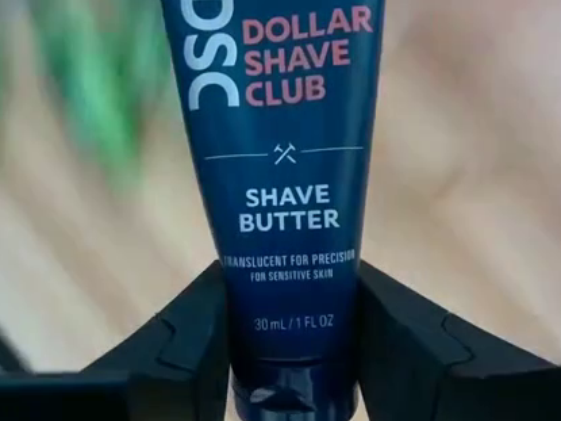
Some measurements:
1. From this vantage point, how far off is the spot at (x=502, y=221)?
~22.9 cm
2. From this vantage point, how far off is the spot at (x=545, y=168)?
~22.3 cm
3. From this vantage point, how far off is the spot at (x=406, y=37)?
~22.5 cm
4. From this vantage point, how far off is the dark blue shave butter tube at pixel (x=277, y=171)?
~7.5 cm
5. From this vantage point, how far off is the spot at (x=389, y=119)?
~23.1 cm
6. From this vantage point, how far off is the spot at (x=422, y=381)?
~6.6 cm
